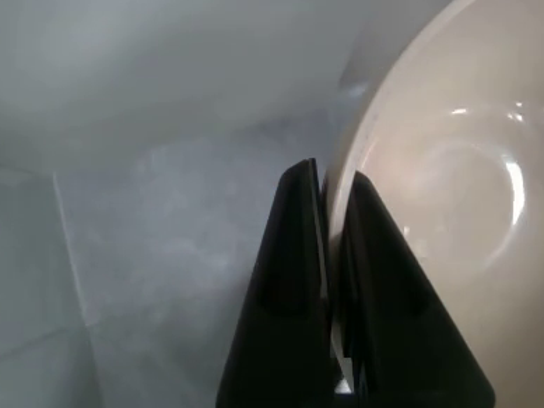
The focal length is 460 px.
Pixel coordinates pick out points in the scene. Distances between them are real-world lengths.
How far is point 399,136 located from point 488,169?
0.141 feet

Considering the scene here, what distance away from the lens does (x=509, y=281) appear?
0.556ft

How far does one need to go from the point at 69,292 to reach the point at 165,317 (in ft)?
0.487

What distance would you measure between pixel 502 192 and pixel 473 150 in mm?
21

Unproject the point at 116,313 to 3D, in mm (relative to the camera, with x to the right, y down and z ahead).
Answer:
(-242, 172, 727)

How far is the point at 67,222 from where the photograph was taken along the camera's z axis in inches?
28.68

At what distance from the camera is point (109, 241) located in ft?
2.390

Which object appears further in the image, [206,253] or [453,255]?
[206,253]

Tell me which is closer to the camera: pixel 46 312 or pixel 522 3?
pixel 522 3

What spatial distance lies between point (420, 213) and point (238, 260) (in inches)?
22.81

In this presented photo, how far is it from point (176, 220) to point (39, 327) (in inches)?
9.42

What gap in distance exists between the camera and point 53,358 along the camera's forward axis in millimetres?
621

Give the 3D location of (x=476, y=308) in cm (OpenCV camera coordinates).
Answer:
(7.6, 3.9, 16.7)

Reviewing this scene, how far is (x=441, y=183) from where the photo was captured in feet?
0.551

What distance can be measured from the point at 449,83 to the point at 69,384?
665mm

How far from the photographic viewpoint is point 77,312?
2.322 ft

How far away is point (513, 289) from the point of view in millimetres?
168

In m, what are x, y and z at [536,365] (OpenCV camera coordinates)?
(0.090, 0.055, 0.152)

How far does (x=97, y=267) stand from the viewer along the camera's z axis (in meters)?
0.726

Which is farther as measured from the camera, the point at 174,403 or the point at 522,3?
the point at 174,403

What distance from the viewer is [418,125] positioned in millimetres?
156
